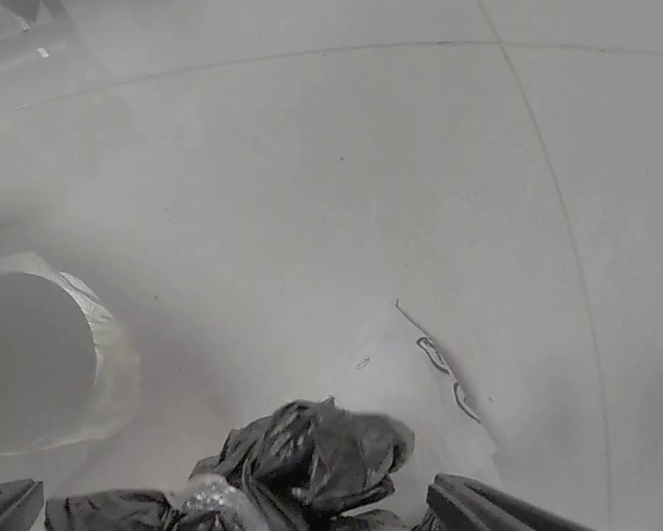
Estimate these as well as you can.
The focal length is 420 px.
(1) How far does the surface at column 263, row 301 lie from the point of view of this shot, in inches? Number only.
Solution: 9
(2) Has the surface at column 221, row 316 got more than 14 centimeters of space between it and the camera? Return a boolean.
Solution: True
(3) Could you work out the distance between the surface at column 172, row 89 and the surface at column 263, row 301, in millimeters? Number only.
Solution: 155
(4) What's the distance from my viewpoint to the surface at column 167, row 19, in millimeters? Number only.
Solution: 268
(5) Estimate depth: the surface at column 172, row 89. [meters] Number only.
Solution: 0.25
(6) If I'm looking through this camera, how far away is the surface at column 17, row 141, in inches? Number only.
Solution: 9
